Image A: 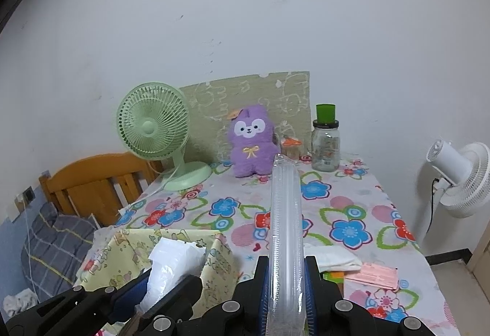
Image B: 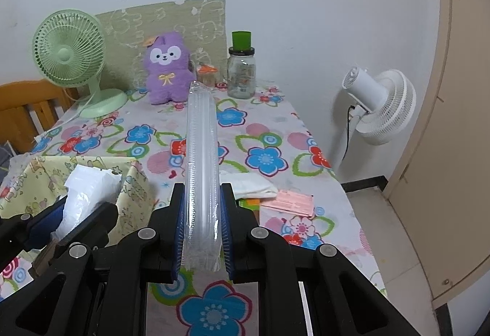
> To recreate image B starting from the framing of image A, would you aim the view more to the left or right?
Right.
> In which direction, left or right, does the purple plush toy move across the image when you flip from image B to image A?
Right.
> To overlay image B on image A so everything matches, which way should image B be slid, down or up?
Down.
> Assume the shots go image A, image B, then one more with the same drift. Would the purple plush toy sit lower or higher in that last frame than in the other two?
Higher.
